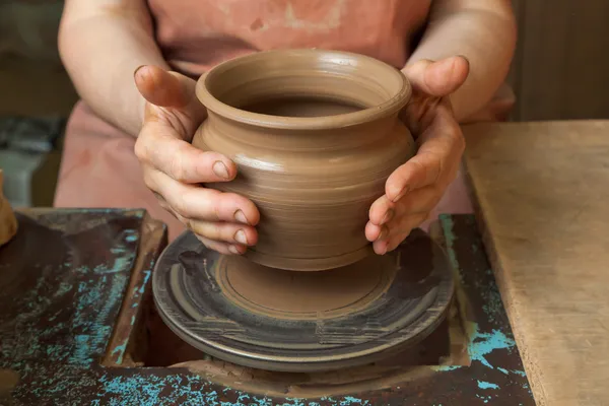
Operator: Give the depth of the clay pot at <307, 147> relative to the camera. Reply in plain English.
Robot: Measured from the camera, the clay pot at <307, 147> is 820 mm away.
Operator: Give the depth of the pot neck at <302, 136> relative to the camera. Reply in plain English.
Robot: Measured from the camera, the pot neck at <302, 136> is 811 mm away.
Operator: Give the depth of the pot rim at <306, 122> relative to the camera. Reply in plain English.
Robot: Measured from the camera, the pot rim at <306, 122> is 799 mm away.
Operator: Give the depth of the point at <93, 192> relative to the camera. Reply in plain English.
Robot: Measured from the camera, the point at <93, 192> is 1158 mm away.
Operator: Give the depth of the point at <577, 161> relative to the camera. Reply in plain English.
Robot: Measured from the camera, the point at <577, 161> is 1112 mm away.
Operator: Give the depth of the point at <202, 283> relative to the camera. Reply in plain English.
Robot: Measured from the camera, the point at <202, 283> is 929 mm away.
